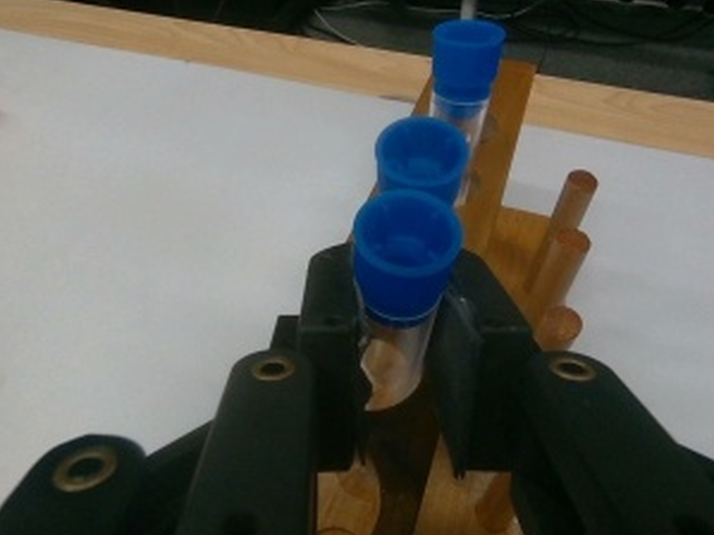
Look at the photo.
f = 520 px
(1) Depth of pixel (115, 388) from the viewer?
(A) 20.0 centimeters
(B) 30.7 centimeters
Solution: A
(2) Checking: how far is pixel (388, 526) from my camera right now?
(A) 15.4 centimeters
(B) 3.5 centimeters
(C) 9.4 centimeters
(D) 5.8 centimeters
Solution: A
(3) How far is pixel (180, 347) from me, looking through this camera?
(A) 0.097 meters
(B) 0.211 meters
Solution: B
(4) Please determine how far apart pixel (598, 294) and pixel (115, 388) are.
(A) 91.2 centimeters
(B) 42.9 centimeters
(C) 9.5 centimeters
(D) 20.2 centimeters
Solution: D
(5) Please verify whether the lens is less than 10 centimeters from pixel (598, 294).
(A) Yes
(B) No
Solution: B
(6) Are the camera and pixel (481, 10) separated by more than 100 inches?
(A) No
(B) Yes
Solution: A
